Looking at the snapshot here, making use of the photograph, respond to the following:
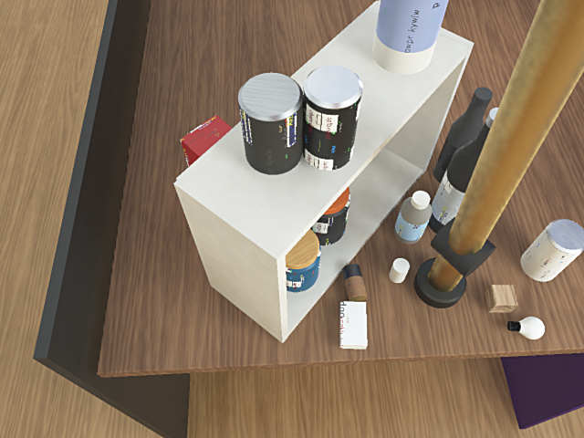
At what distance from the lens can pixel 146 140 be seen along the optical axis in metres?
1.094

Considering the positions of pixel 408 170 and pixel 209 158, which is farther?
pixel 408 170

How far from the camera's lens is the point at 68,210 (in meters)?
0.843

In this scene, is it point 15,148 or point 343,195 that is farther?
point 15,148

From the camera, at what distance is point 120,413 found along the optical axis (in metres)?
1.699

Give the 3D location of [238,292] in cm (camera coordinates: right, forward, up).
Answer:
(-8.7, 81.7, -11.9)

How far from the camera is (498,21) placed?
4.227 ft

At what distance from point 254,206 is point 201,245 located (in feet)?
0.593

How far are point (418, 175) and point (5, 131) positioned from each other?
2.073 metres

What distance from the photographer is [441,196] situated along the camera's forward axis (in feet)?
2.943

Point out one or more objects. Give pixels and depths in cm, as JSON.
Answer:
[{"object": "battery", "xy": [354, 283], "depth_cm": 88.7}, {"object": "bottle", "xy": [413, 218], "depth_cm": 88.9}, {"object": "can", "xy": [330, 116], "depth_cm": 55.6}]

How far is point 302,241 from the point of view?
827 mm

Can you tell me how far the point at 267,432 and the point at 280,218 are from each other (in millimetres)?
1271

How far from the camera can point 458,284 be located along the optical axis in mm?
882

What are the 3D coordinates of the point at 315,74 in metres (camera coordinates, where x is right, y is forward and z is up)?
(0.026, 0.566, 0.162)

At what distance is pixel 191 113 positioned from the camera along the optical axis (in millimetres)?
1134

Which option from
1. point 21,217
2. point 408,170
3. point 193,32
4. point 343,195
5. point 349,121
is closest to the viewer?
point 349,121

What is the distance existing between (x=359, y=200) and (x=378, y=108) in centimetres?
31.7
